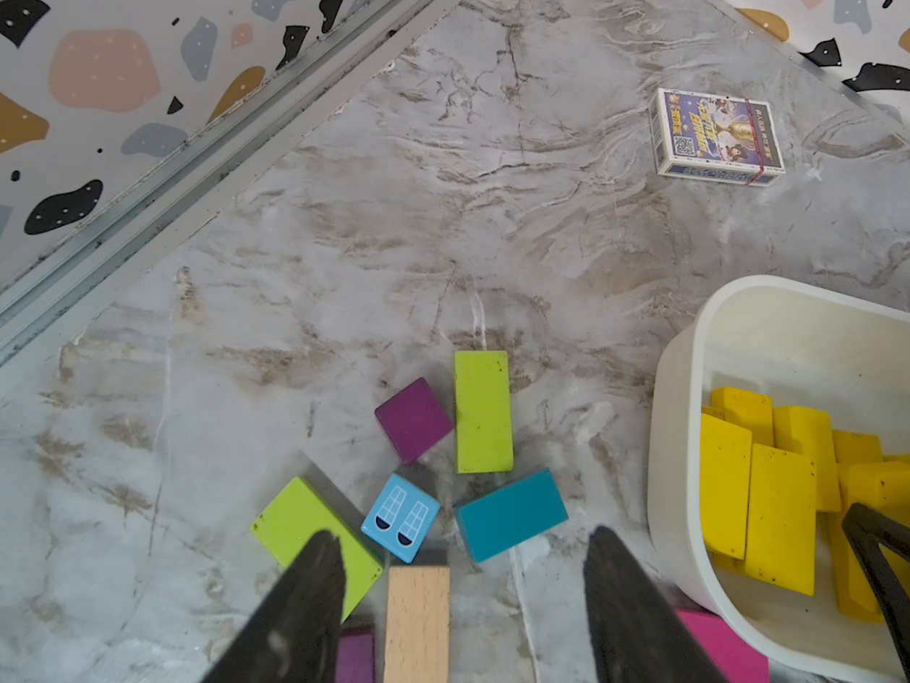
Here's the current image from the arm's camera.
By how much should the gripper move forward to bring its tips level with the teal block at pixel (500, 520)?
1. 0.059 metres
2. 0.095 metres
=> 2
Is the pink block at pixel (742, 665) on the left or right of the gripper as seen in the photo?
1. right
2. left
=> 1
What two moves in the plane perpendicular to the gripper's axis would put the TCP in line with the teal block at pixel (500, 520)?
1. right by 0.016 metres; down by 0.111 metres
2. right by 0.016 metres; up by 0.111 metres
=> 1
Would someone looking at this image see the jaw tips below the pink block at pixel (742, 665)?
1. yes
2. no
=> 2
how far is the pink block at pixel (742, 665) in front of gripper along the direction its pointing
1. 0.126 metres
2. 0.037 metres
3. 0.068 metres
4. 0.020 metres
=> 3
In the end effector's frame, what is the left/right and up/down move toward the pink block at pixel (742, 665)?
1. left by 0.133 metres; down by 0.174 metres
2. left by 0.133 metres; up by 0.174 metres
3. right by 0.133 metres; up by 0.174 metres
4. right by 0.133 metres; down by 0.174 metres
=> 4
